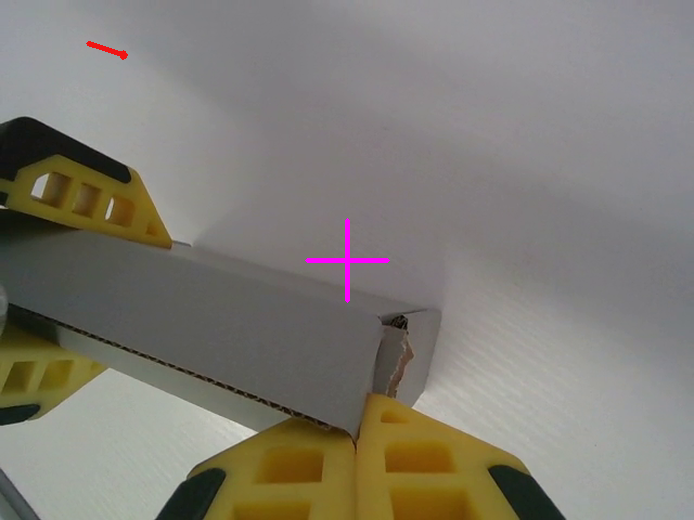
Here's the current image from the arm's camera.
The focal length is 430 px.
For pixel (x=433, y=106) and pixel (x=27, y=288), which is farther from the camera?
pixel (x=433, y=106)
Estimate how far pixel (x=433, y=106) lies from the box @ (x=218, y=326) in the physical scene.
about 16.4 cm
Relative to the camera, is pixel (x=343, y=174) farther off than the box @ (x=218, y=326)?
yep
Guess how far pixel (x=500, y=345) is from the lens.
about 18.6 cm
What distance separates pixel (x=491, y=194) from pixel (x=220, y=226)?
about 14.6 cm
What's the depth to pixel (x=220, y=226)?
about 24.0 cm
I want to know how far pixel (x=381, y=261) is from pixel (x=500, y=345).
about 6.7 cm
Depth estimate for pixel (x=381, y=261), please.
about 20.8 cm
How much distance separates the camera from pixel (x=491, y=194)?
about 19.5 cm
